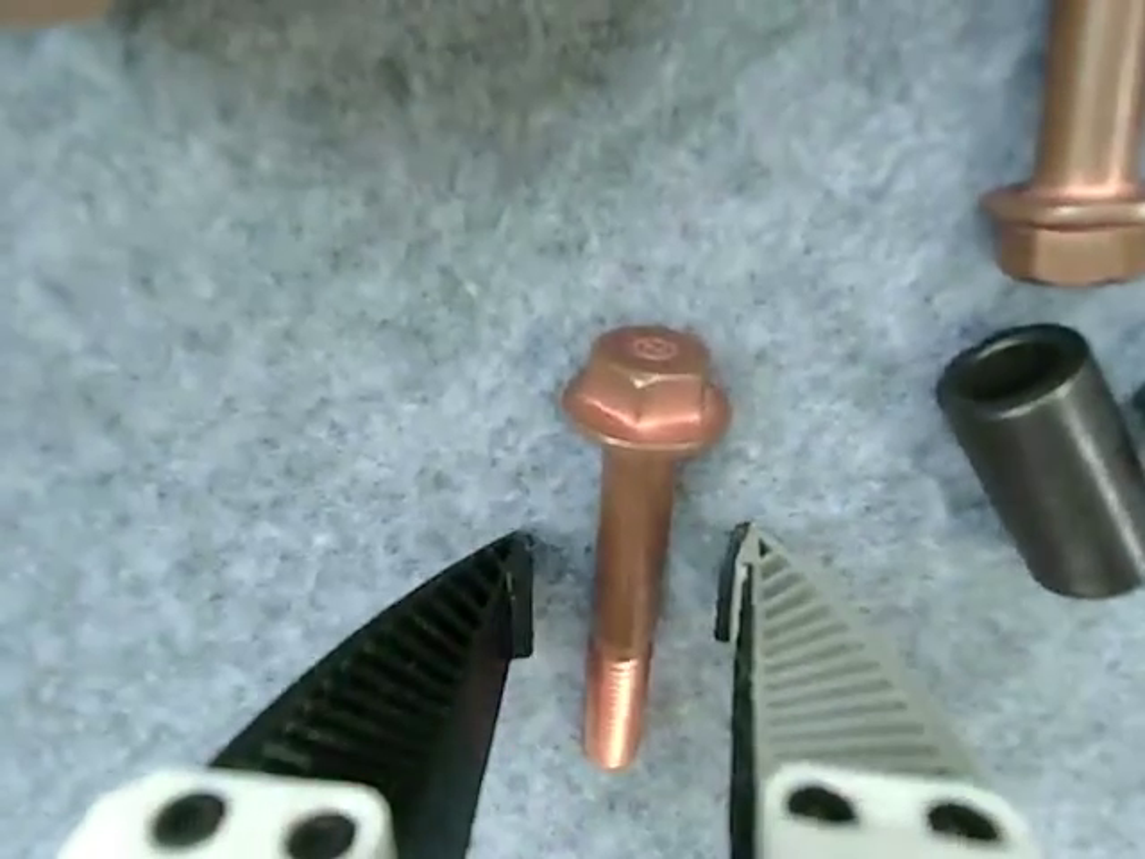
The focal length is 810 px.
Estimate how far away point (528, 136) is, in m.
0.093
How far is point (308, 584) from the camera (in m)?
0.121
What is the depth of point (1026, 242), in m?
0.089
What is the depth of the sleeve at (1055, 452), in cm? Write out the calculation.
Physical size ≈ 3.8 cm
Edges: (991, 335), (1130, 589)
Size in the image = √((1130 − 991)² + (589 − 335)²) = 290 px
Depth = focal length × physical size ÷ size in the image = 810 × 3.8 ÷ 290 = 10.6 cm
